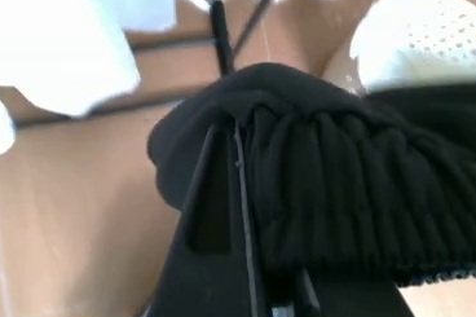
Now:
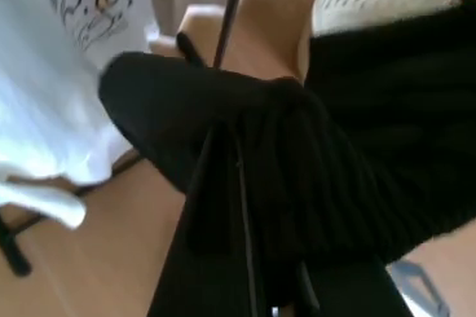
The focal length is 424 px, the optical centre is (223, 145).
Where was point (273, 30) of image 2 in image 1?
[312, 34]
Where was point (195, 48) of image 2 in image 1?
[226, 21]
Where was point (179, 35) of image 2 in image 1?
[215, 3]
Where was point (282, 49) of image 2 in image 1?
[313, 57]
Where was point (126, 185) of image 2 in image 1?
[104, 131]
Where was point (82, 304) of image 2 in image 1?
[10, 231]
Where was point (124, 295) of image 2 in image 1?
[57, 239]
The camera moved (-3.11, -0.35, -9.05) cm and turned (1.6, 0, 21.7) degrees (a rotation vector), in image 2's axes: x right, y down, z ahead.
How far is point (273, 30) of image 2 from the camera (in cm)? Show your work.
Match in image 1: (312, 34)
Lens distortion: small
Corrected for the turn = (312, 34) rotated by (-1.6, 0, -21.7) degrees = (267, 22)
Shift in y = 22 - 30 = -8 px, too small to triangulate
Depth ~ 141.3 cm
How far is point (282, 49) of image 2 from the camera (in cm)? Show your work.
Match in image 1: (313, 57)
Lens distortion: small
Corrected for the turn = (313, 57) rotated by (-1.6, 0, -21.7) degrees = (276, 42)
Shift in y = 42 - 49 = -7 px, too small to triangulate
Depth ~ 140.3 cm
